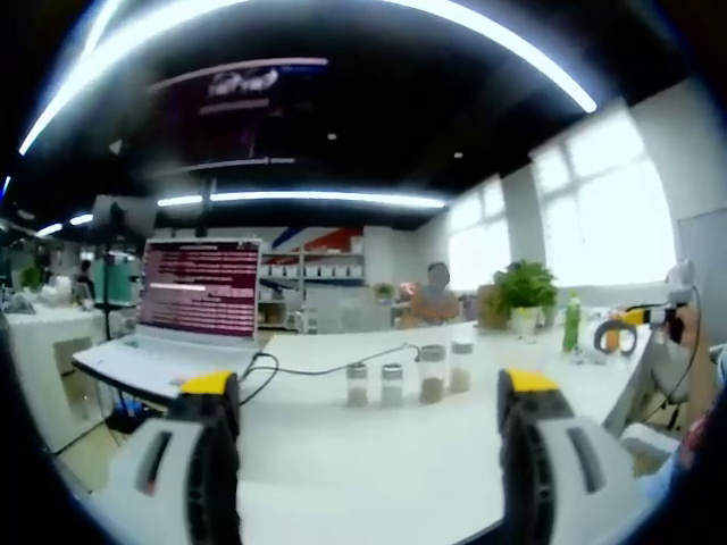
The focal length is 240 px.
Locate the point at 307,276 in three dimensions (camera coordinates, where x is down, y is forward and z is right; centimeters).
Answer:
(16.4, 525.2, -143.3)

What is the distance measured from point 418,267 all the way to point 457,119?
13.424 ft

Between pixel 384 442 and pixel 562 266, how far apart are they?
282.5cm

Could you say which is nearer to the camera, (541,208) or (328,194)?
(541,208)

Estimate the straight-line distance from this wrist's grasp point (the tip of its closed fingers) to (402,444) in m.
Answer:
0.295

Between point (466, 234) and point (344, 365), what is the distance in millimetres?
3921

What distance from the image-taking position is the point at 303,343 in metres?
1.028

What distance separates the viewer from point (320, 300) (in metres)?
1.726

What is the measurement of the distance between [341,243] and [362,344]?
4.754m

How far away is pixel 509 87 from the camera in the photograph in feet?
4.867

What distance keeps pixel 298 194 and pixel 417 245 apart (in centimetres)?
340.1

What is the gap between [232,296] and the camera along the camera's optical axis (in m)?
0.452

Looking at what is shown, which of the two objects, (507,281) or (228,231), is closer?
(507,281)

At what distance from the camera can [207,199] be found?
1.632 feet

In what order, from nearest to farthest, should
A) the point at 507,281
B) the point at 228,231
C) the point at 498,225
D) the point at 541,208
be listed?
the point at 507,281 < the point at 541,208 < the point at 498,225 < the point at 228,231

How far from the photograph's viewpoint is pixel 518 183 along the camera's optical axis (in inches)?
105.44

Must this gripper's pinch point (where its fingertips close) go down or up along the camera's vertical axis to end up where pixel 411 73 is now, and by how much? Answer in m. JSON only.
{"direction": "up", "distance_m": 1.803}

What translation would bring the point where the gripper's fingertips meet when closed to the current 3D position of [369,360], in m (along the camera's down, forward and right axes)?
(0.268, 0.659, 0.000)

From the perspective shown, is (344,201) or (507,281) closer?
(507,281)

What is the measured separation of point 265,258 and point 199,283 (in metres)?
5.226

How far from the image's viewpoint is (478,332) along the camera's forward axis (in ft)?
3.791

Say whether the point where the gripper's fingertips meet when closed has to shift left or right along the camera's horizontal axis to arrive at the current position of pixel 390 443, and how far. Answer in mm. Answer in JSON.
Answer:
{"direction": "right", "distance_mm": 35}

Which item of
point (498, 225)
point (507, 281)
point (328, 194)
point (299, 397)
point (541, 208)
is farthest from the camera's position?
point (328, 194)

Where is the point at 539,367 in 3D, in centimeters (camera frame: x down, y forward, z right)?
(29.3, 52.9, 50.3)

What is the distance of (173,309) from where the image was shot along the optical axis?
1.311ft

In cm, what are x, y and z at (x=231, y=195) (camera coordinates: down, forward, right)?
(-124.9, 339.5, -236.9)

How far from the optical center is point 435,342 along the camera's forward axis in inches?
39.60
